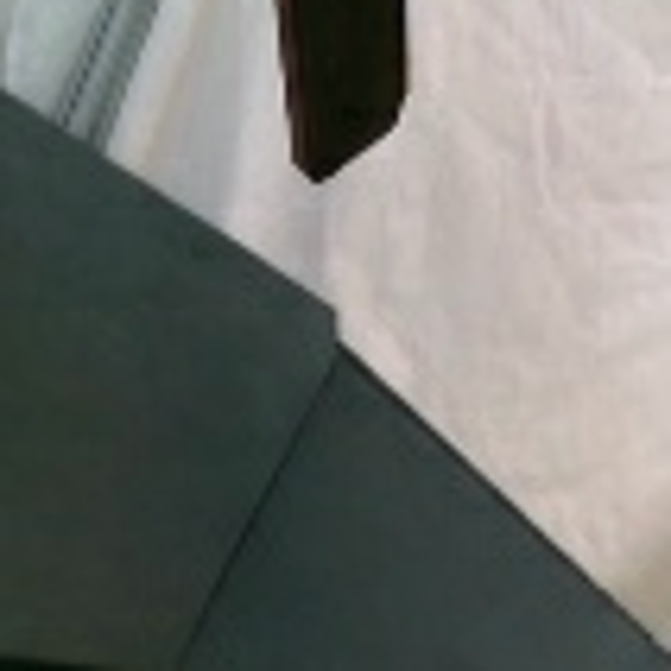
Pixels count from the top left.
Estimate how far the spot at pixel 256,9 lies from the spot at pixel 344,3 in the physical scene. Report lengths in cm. 85.5 cm
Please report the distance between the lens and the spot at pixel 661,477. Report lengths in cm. 63.1 cm
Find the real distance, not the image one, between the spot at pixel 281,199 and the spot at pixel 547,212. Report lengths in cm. 28.0 cm
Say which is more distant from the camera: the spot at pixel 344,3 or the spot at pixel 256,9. The spot at pixel 256,9
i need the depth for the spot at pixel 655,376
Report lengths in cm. 65.7 cm
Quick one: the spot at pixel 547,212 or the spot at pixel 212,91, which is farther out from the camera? The spot at pixel 212,91
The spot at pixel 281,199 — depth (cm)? 93.9 cm
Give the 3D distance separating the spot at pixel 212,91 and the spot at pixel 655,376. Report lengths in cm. 50.2 cm
